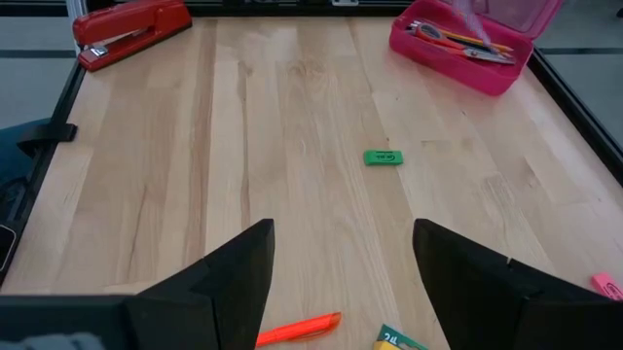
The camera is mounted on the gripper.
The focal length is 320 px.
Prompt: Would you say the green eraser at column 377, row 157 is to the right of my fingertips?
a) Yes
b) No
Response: a) Yes

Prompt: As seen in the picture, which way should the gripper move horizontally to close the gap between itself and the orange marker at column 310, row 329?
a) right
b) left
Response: b) left

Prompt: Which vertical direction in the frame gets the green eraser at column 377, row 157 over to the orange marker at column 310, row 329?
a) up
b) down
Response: b) down

